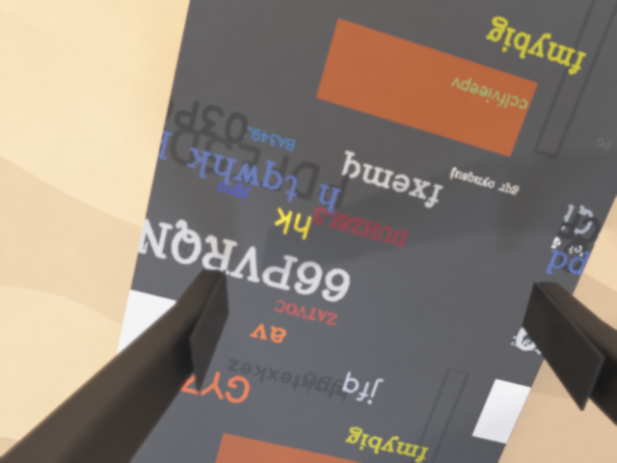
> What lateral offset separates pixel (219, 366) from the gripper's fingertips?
4.8 centimeters to the left or so.
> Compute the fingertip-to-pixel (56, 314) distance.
Around 12.0 centimeters to pixel (56, 314).
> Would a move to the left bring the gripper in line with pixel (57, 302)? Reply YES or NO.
YES
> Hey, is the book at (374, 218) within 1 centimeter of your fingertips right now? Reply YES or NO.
NO
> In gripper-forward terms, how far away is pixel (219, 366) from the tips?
I'd say 1.1 centimeters.
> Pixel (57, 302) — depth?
Somewhere near 15.1 centimeters.
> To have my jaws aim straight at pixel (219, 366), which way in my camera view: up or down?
In the picture, down.
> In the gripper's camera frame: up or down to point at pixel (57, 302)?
Down, in the camera frame.
